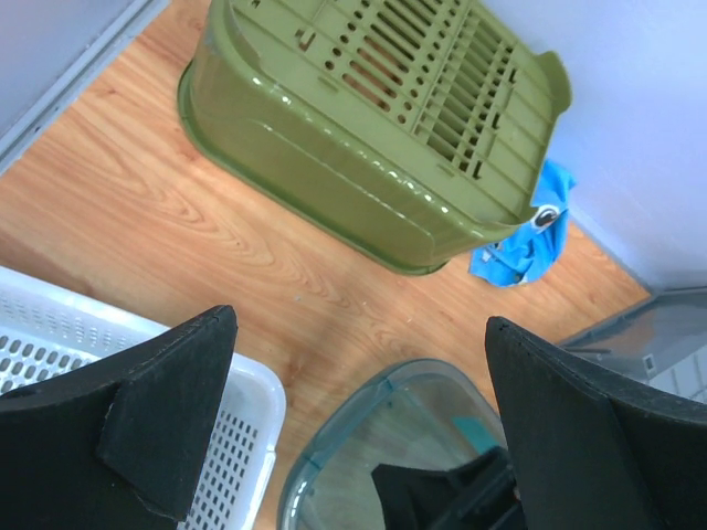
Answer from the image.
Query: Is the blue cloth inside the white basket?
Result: No, it's on the floor.
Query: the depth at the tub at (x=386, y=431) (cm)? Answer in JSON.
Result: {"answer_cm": 50}
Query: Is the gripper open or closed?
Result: The gripper is open.
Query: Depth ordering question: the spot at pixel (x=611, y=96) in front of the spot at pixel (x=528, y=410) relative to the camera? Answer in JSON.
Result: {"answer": false}
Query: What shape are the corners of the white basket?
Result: Rounded.
